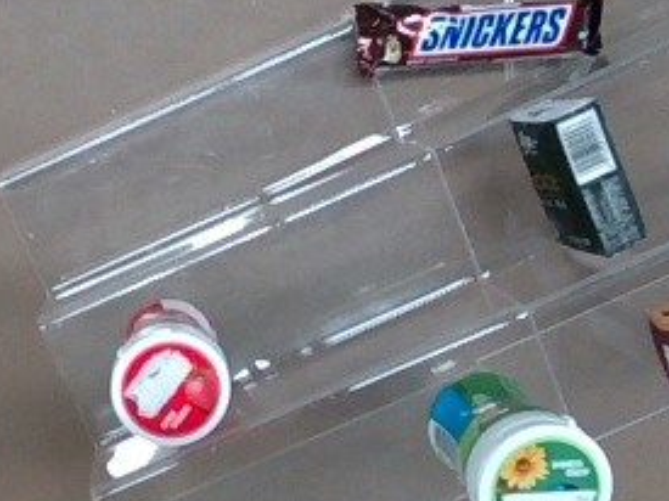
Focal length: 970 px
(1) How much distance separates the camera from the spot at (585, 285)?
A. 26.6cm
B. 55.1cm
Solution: B. 55.1cm
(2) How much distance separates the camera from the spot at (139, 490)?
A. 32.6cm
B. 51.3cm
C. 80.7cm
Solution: B. 51.3cm
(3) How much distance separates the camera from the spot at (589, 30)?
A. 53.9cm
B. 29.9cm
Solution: A. 53.9cm
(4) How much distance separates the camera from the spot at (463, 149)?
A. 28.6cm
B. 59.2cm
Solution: B. 59.2cm
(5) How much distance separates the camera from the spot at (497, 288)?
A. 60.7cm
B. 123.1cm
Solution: A. 60.7cm
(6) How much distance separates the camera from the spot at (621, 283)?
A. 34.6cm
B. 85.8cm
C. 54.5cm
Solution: C. 54.5cm
